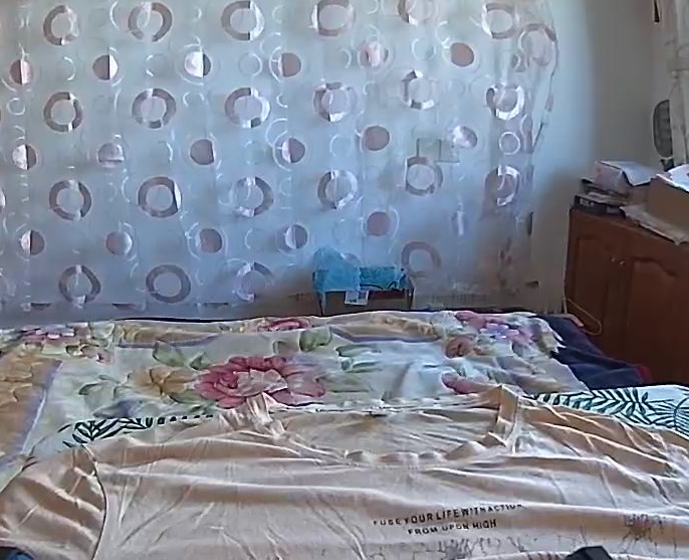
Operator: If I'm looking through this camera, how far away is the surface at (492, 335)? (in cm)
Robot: 148.7 cm
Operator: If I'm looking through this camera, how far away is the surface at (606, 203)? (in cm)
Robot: 216.6 cm
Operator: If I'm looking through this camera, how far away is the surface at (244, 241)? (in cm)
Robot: 213.9 cm
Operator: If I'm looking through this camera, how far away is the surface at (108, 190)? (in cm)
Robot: 200.9 cm
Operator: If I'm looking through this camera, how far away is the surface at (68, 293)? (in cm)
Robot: 205.4 cm
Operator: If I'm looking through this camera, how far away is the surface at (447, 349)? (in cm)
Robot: 138.1 cm
